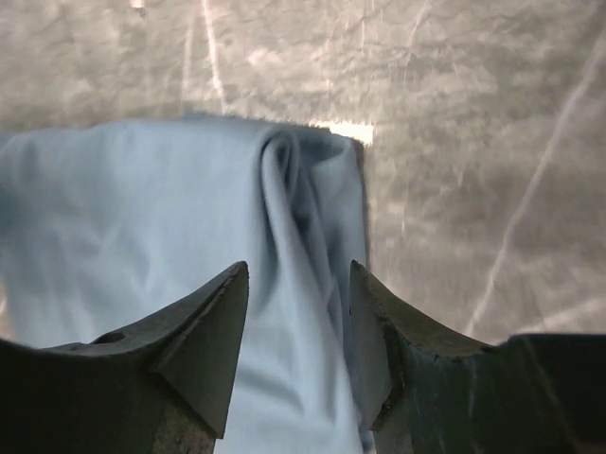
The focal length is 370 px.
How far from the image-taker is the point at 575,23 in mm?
157

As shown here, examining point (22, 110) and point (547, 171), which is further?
point (22, 110)

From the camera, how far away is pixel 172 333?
77 millimetres

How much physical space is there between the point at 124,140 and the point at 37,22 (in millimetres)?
116

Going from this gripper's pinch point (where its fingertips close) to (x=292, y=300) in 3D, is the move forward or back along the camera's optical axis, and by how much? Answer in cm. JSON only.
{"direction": "forward", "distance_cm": 4.7}

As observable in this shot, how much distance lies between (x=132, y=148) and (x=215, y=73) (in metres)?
0.07

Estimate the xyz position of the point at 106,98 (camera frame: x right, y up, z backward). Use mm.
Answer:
(-135, 84, -245)

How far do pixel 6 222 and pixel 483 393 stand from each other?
0.34m

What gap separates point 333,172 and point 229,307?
11.2cm

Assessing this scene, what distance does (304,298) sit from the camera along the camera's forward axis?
7.68 inches

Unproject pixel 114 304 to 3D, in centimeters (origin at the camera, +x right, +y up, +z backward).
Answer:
(-13.0, -5.2, -24.5)

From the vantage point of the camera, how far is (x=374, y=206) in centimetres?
20.3

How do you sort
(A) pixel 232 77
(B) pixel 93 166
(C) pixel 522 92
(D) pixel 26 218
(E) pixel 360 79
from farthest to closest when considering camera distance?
(D) pixel 26 218 → (B) pixel 93 166 → (A) pixel 232 77 → (E) pixel 360 79 → (C) pixel 522 92

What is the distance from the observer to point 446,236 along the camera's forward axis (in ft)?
0.64

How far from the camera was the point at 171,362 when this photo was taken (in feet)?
0.23

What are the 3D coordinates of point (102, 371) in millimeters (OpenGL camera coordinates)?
(-26, -19, -47)

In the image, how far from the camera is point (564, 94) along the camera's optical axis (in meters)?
0.16

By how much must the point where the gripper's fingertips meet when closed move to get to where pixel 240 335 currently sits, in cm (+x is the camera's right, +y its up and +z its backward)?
(-1.9, -2.0, 2.0)

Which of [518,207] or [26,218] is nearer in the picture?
[518,207]

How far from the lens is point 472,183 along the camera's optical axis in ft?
0.60

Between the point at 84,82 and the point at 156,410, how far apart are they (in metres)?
0.26

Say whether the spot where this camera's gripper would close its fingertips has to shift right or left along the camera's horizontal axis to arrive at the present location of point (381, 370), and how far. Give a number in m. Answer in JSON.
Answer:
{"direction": "right", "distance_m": 0.020}

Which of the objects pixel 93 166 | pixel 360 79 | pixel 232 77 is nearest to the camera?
pixel 360 79

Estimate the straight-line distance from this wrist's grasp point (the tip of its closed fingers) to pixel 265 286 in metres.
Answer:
0.06

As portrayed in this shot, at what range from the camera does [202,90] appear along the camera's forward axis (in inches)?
8.69

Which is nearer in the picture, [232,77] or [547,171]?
[547,171]

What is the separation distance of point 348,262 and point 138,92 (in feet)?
0.56
